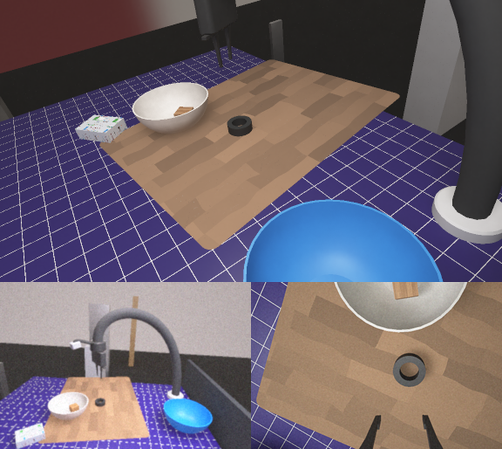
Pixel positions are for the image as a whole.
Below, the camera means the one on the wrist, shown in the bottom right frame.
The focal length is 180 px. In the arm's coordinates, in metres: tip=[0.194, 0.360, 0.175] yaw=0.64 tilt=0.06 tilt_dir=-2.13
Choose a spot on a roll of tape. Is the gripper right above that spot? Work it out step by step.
Roll of tape: at (406, 379)
Spot straight below the gripper: (407, 364)
Error right in the picture ≈ -0.001 m
Error up in the picture ≈ -0.021 m
Picture right, in the arm's axes = (cos(yaw), sin(yaw)) = (cos(0.64), sin(0.64)) = (0.802, 0.597)
Picture up, in the arm's axes = (-sin(yaw), cos(yaw)) = (-0.597, 0.802)
Move = error right · picture right + error up · picture up = -0.001 · (0.802, 0.597) + (-0.021) · (-0.597, 0.802) = (0.012, -0.017) m
Goal = tip + move = (0.194, 0.360) + (0.012, -0.017) = (0.206, 0.343) m
Distance to move = √(0.012² + (-0.017)²) = 0.021 m
Lined up (within 0.02 m)? 0.021 ≥ 0.02, so no
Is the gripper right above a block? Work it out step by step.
Block: at (404, 284)
Spot straight below the gripper: (407, 364)
Error right in the picture ≈ -0.001 m
Error up in the picture ≈ 0.128 m
Picture right, in the arm's axes = (cos(yaw), sin(yaw)) = (cos(0.64), sin(0.64)) = (0.802, 0.597)
Picture up, in the arm's axes = (-sin(yaw), cos(yaw)) = (-0.597, 0.802)
Move = error right · picture right + error up · picture up = -0.001 · (0.802, 0.597) + 0.128 · (-0.597, 0.802) = (-0.077, 0.102) m
Goal = tip + move = (0.194, 0.360) + (-0.077, 0.102) = (0.117, 0.462) m
Distance to move = √((-0.077)² + 0.102²) = 0.128 m
Lined up (within 0.02 m)? 0.128 ≥ 0.02, so no
